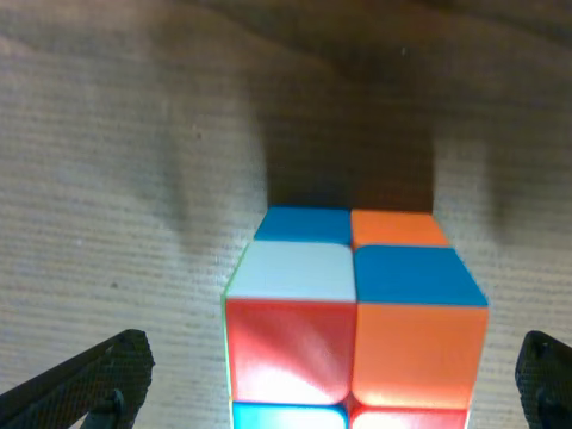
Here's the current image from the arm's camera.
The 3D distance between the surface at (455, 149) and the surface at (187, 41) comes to 7.9 centimetres.
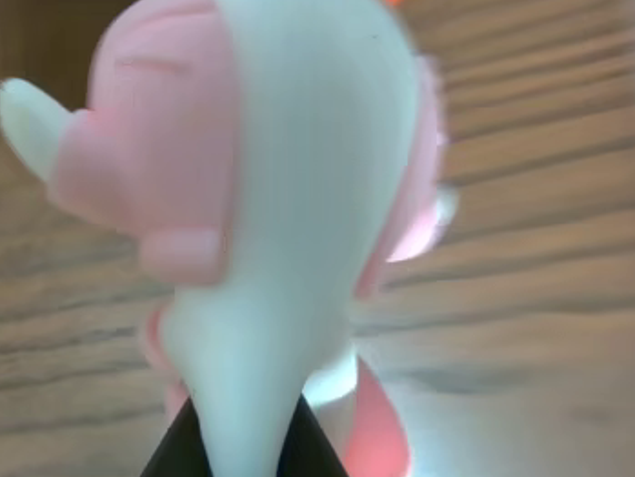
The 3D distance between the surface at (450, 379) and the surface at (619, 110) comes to 9.1 centimetres.
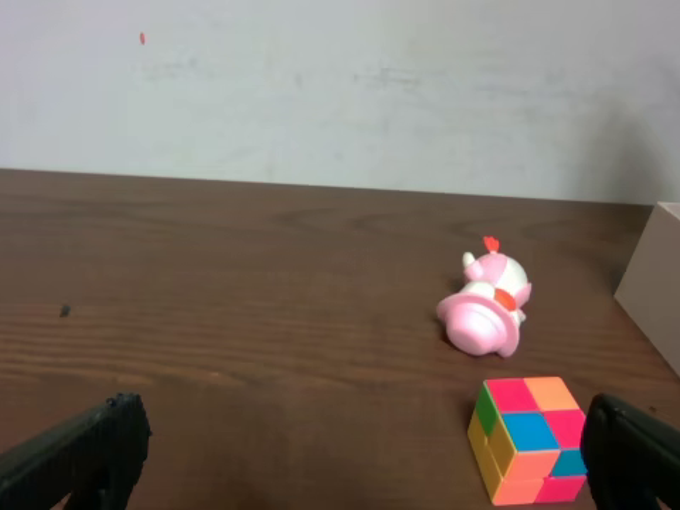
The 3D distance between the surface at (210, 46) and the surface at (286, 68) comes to 8.9 centimetres.
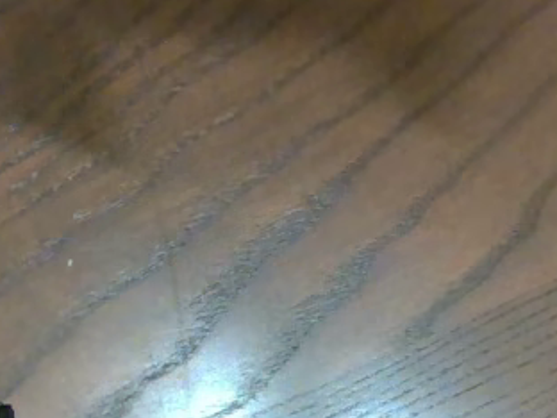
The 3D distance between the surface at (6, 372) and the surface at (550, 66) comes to 16.2 centimetres.
